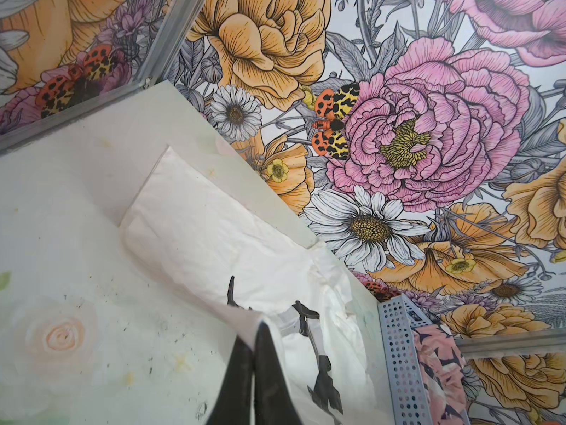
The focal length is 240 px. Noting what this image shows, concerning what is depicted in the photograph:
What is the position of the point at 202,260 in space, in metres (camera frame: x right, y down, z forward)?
(-0.137, 0.076, 0.389)

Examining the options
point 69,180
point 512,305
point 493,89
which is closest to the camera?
point 69,180

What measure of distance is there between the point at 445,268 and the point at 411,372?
270 mm

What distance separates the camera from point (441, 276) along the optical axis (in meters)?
0.738

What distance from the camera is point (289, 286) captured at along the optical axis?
20.74 inches

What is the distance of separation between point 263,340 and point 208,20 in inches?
21.97

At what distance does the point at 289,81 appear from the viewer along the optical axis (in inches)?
19.51

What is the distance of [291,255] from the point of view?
1.903 ft

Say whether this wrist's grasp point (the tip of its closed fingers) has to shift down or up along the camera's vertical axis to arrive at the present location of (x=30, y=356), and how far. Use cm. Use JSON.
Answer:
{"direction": "down", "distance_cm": 8.1}

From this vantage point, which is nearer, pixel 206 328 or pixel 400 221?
pixel 206 328

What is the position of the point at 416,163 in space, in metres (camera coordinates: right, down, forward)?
(0.285, -0.101, 0.557)

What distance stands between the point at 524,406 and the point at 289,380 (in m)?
0.755

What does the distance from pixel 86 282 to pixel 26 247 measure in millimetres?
69

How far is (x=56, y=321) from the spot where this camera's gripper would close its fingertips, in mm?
267

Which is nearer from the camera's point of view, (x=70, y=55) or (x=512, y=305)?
(x=70, y=55)

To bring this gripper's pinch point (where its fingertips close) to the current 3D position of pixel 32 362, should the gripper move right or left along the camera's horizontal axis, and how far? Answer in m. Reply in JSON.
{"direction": "left", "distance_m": 0.225}

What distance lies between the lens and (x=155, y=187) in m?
0.377

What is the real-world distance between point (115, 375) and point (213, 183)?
327 mm

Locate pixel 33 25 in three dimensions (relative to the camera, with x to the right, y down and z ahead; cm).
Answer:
(-26.5, -18.6, 21.6)

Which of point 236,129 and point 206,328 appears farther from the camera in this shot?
point 236,129

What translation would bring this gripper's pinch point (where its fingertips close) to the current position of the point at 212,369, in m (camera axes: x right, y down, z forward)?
(-0.088, 0.158, 0.236)

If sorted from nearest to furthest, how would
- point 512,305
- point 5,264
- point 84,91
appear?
point 5,264, point 84,91, point 512,305

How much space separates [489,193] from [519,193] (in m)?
0.051

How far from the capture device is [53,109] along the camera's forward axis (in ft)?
1.081

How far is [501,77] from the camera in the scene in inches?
17.69

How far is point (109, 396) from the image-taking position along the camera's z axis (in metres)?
0.236

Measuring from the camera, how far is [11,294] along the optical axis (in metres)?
0.207
